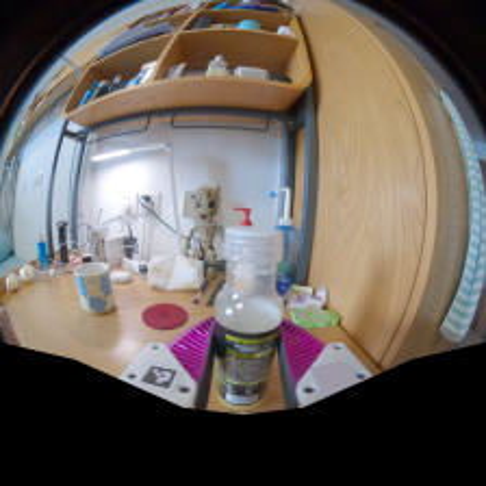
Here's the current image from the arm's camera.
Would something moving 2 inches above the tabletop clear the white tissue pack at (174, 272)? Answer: nope
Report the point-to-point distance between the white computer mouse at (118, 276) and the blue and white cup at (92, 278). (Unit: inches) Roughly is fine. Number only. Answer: 7
